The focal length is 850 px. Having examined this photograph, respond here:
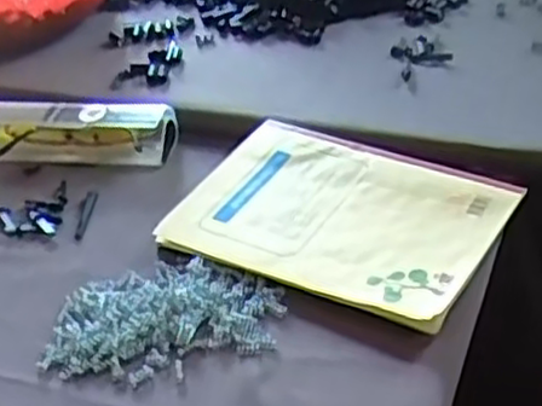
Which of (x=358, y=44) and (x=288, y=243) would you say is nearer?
(x=288, y=243)

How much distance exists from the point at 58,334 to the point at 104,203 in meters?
0.143

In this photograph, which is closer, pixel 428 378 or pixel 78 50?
pixel 428 378

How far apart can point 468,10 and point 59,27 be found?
0.387 metres

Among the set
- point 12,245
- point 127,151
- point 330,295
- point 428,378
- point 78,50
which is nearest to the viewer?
point 428,378

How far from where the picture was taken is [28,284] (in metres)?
0.571

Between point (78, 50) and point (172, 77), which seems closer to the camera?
point (172, 77)

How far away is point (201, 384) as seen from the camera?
477 mm

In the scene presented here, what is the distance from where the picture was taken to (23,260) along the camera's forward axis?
594 millimetres

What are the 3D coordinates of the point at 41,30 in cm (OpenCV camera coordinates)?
(-21.3, -16.2, 82.1)

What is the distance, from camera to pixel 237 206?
1.938 ft

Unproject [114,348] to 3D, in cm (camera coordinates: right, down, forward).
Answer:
(-9.0, 8.5, 50.3)

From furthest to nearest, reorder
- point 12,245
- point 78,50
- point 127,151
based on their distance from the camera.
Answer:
point 78,50 → point 127,151 → point 12,245

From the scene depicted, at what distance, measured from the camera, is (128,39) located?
0.823 meters

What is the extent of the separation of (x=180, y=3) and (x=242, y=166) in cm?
32.1

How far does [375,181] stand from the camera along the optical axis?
584mm

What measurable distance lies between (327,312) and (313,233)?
0.219 ft

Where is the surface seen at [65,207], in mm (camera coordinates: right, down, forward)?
(-149, 3, 637)

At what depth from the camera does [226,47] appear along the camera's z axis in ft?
2.655

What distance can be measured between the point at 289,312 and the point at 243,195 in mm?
120

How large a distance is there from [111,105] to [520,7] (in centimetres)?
38.8

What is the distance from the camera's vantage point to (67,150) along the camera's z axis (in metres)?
0.690

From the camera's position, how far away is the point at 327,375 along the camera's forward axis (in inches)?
18.36
